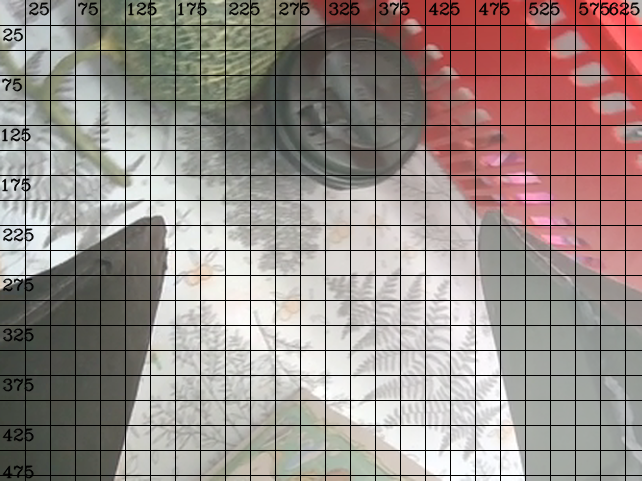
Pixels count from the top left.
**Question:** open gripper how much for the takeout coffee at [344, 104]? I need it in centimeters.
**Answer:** approximately 8.7 cm

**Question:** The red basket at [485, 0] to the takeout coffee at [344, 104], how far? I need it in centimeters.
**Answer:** approximately 8.9 cm

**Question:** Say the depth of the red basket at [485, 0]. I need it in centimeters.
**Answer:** approximately 27.5 cm

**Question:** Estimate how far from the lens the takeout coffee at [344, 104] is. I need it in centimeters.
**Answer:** approximately 32.4 cm

